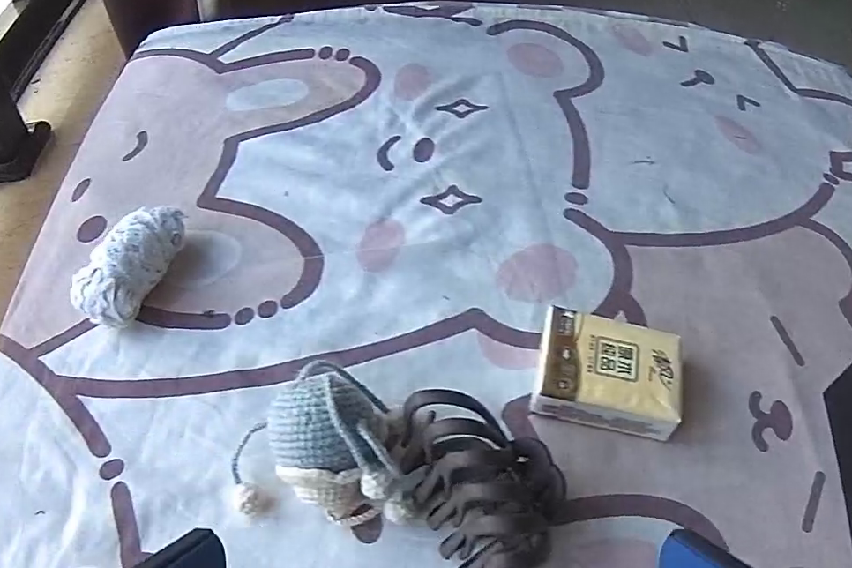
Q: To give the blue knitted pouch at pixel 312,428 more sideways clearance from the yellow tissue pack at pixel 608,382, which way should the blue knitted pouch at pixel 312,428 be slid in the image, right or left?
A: left
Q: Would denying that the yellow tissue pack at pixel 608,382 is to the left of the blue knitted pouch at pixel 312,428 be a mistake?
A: no
